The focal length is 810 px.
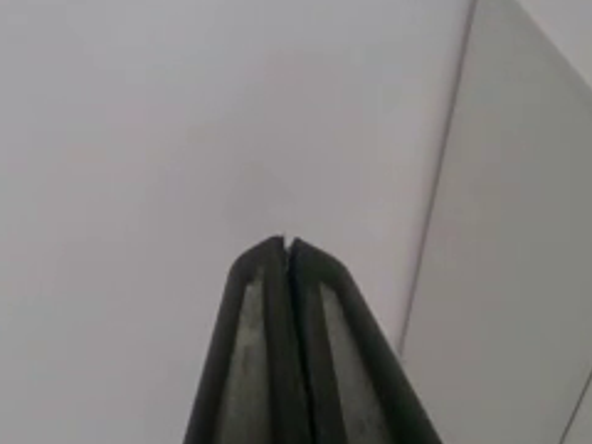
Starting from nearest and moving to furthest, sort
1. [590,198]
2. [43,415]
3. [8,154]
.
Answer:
[590,198] < [8,154] < [43,415]

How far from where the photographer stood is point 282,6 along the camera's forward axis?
0.56 m

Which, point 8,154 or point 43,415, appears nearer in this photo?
point 8,154

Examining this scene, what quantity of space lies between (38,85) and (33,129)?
34 mm

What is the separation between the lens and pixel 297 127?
1.984 ft

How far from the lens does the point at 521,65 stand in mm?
481

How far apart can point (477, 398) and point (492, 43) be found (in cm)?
23.3

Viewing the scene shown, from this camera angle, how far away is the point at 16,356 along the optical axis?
0.69m

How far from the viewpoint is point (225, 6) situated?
0.55 metres

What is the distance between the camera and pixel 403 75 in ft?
1.94

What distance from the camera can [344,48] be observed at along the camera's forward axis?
1.895 feet

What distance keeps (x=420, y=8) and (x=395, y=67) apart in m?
0.04

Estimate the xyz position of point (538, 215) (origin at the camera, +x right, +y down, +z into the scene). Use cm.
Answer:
(13.0, -0.2, 45.5)

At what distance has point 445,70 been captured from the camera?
59.3 centimetres

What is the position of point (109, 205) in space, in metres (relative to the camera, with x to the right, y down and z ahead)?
(-0.147, -0.012, 0.618)

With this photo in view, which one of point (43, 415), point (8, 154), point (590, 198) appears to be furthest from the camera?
point (43, 415)

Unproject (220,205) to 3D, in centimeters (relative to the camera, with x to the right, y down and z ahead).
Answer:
(-6.2, -1.2, 63.1)

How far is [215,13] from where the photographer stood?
550 mm

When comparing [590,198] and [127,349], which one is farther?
[127,349]

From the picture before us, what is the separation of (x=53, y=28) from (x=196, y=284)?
0.24 meters

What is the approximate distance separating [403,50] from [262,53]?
3.87 inches

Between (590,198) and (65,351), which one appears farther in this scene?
(65,351)

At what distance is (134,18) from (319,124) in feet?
0.50
